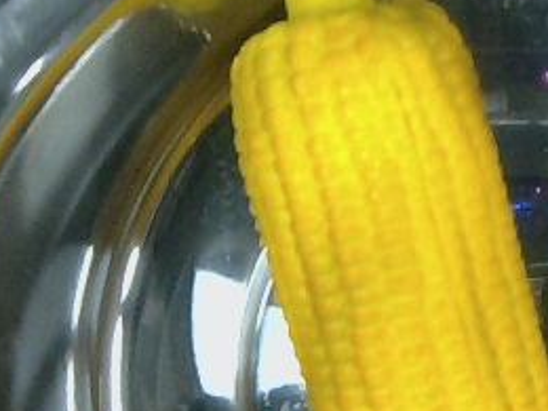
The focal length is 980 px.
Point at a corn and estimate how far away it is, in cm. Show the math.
Pixel: (365, 144)
Edges: (290, 330), (523, 266)
Size in pixels = sqrt((523 - 290)^2 + (330 - 266)^2) = 242 px
True size: about 4.8 cm
Depth = focal length * true size / size in pixels = 980 * 4.8 / 242 = 19.4 cm
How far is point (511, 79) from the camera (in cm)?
22.7
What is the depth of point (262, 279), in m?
0.24
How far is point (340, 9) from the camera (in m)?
0.18
